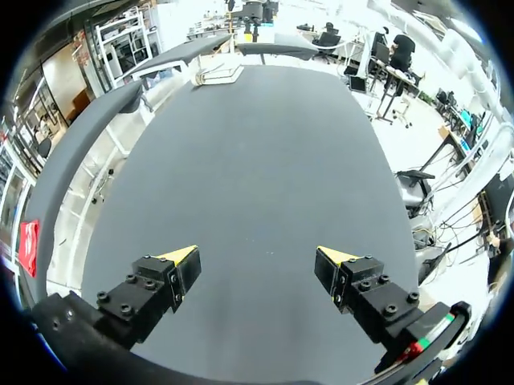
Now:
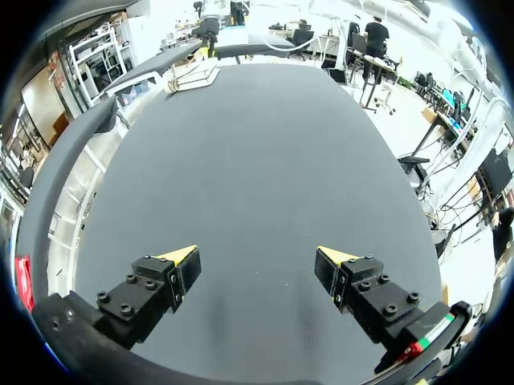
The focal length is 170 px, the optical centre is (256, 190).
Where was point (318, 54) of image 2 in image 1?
[343, 58]
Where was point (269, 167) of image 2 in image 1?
[276, 162]
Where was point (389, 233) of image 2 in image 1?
[372, 232]
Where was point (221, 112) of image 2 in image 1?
[242, 110]
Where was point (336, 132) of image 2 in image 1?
[340, 139]
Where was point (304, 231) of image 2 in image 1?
[297, 217]
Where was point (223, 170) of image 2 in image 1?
[238, 160]
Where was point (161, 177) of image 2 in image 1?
[185, 160]
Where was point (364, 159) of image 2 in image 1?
[361, 166]
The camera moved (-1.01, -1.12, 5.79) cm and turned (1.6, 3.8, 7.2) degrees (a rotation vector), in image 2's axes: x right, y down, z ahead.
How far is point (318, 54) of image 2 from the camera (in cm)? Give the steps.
Same point in image 1: (343, 58)
Lens distortion: too large to triangulate
Depth by eye ≈ 334.1 cm
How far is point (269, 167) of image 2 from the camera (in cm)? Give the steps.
Same point in image 1: (276, 162)
Lens distortion: small
With the camera's turn undone = (276, 162) rotated by (-1.6, -3.8, -7.2) degrees = (261, 165)
Disparity in x = 261 − 269 = -8 px, too small to triangulate
Depth by eye ≈ 28.1 cm
